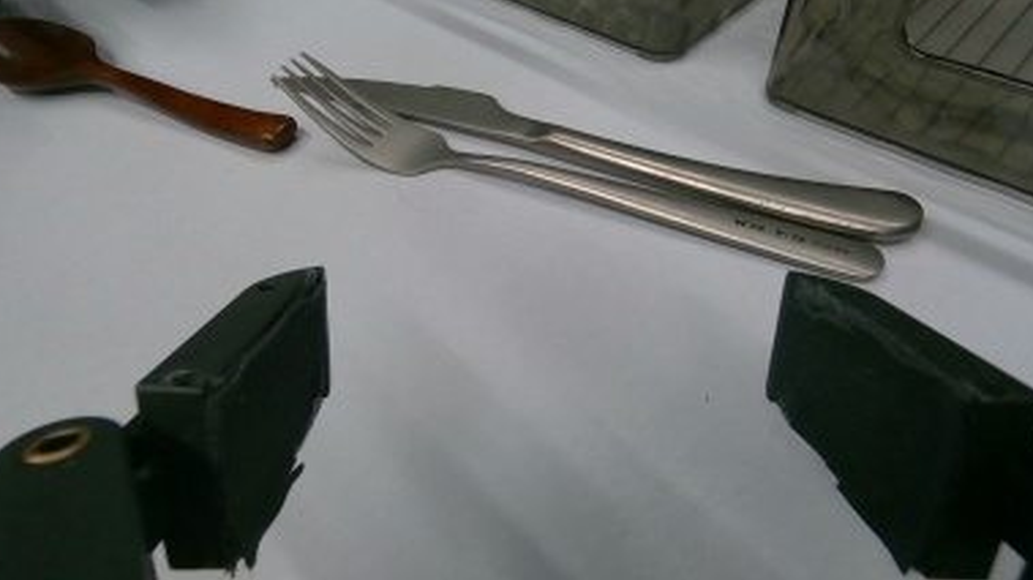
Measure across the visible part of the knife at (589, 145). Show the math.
True span ~ 18.8 cm
Edges: (358, 91), (921, 224)
Span in pixels = sqrt((921 - 358)**2 + (224 - 91)**2) = 578 px
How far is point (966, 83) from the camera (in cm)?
15.5
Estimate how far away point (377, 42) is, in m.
0.259
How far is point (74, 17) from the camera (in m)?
0.313
